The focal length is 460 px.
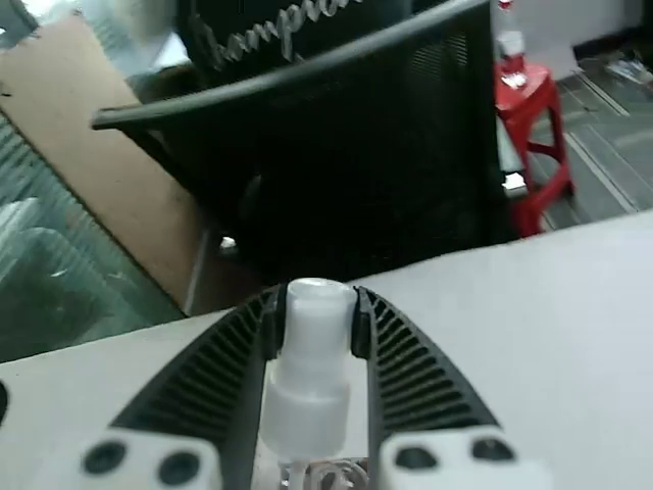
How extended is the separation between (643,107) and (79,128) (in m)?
1.861

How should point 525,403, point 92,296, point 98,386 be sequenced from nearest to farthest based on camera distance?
point 525,403
point 98,386
point 92,296

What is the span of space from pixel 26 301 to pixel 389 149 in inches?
33.33

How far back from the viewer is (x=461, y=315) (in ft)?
1.398

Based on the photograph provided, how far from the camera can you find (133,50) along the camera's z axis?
5.001ft

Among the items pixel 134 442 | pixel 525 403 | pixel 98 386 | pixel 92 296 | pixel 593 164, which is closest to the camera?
pixel 134 442

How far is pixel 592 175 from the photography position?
5.121 feet

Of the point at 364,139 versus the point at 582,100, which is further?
the point at 582,100

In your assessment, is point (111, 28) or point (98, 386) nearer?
point (98, 386)

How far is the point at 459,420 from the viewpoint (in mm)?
86

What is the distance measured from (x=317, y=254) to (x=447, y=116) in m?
0.296

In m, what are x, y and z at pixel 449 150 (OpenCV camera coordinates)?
(0.170, -0.118, 0.615)

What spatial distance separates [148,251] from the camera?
4.134 feet

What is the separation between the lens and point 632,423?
32.0 cm

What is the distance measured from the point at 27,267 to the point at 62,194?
0.211 metres

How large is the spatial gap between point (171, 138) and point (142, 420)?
1.816 ft

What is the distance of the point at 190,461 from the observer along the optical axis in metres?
0.075

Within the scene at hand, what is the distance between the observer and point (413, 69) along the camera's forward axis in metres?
0.526

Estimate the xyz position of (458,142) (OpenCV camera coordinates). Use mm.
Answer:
(180, -127, 609)

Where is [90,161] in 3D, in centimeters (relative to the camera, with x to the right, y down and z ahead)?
(-55.3, -18.7, 111.9)

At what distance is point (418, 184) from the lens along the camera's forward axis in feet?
2.147

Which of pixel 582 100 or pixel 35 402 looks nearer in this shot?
pixel 35 402

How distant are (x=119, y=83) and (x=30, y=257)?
1.804 ft
